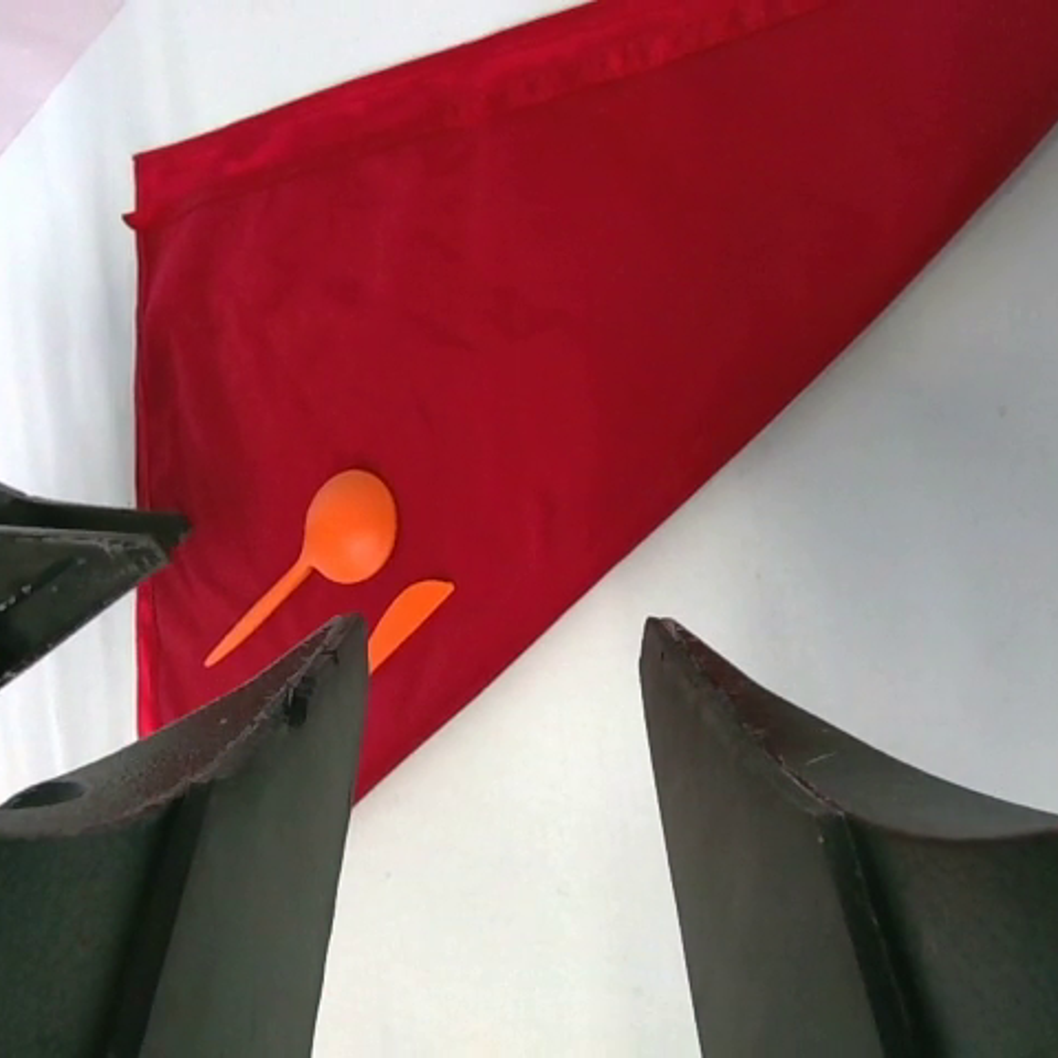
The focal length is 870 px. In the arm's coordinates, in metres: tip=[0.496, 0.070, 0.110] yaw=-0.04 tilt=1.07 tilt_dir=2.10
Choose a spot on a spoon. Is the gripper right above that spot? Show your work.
Spoon: pixel (347, 530)
Where the gripper would land: (759, 587)
Gap right in the picture ≈ -0.161 m
Gap up in the picture ≈ 0.010 m
Picture right, in the arm's axes = (cos(yaw), sin(yaw)) = (cos(-0.04), sin(-0.04)) = (0.999, -0.040)
Picture up, in the arm's axes = (-sin(yaw), cos(yaw)) = (0.040, 0.999)
Move = gap right × picture right + gap up × picture up = -0.161 × (0.999, -0.040) + 0.010 × (0.040, 0.999) = (-0.160, 0.016) m
Target = tip + move = (0.496, 0.070) + (-0.160, 0.016) = (0.336, 0.086) m
Distance to move = √((-0.160)² + 0.016²) = 0.161 m
Lined up (within 0.02 m)? 0.161 ≥ 0.02, so no
